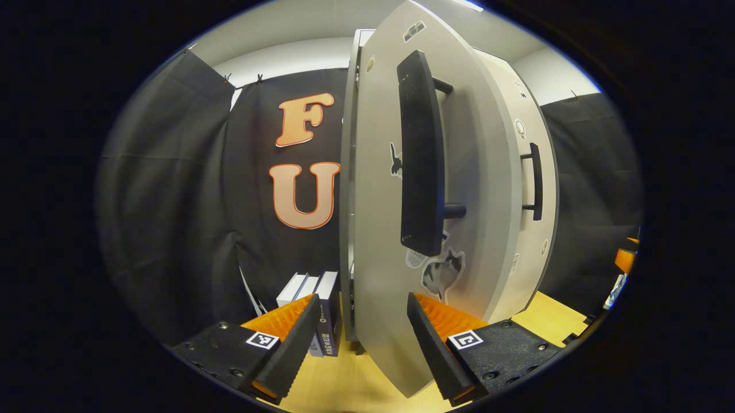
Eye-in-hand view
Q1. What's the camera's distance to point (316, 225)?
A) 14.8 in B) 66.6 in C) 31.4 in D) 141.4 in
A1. C

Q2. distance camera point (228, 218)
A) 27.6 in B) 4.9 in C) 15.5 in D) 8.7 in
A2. A

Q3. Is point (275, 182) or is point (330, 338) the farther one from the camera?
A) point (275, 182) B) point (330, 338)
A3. A

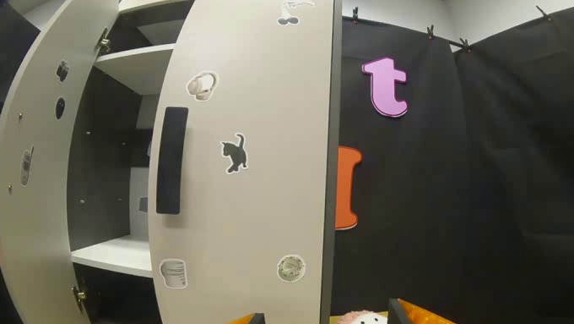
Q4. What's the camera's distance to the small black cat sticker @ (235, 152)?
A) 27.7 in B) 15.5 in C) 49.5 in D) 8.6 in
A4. B

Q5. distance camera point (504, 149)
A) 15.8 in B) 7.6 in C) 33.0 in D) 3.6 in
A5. C

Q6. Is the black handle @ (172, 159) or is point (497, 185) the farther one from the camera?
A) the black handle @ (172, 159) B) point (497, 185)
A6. B

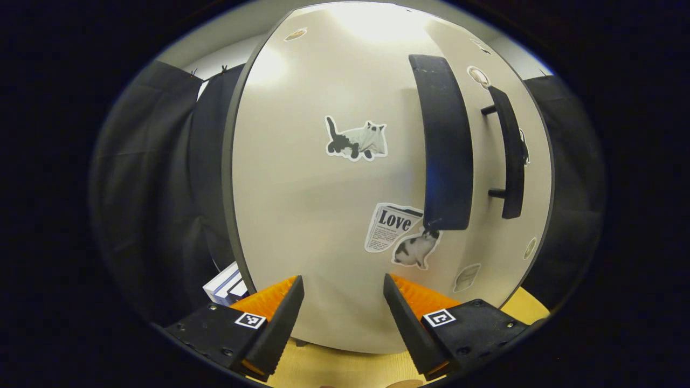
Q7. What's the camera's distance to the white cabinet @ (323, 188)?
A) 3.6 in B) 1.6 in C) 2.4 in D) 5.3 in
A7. D

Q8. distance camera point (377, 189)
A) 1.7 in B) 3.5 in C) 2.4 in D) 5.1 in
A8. D

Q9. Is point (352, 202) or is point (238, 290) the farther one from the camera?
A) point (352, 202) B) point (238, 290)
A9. B

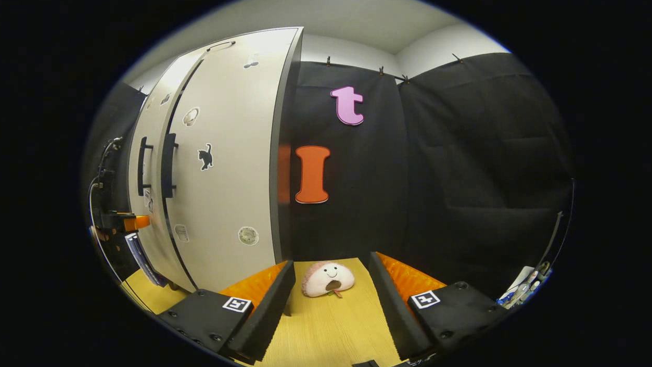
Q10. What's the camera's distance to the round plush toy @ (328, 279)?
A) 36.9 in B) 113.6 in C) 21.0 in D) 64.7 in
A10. C

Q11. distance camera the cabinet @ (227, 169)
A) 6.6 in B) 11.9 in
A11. B

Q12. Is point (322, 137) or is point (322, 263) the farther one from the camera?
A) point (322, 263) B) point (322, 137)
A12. B

